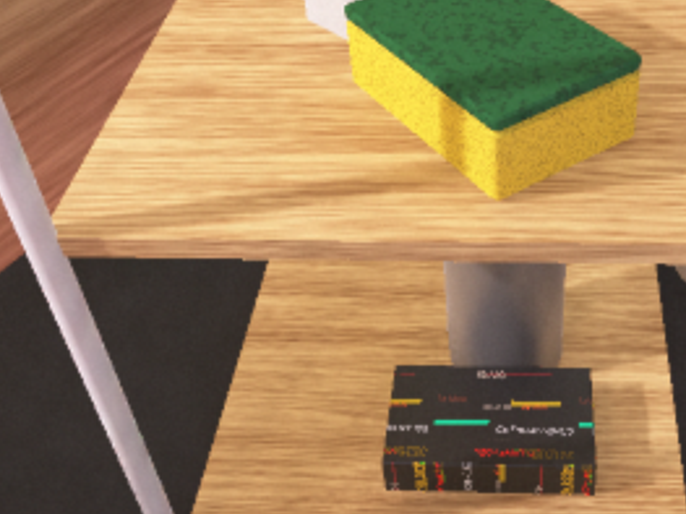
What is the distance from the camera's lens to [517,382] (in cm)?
53.9

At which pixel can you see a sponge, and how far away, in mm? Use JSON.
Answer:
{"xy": [494, 74], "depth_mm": 351}

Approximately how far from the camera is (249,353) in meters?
0.62

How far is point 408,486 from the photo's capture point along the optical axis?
0.52 m

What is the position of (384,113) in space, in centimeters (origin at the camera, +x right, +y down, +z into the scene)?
(1.8, -6.0, 40.6)

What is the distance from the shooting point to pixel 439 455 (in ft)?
1.67

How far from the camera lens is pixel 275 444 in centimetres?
56.2

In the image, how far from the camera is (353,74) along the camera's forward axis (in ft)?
1.38

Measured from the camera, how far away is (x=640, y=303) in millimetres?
605

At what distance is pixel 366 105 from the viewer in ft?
1.35
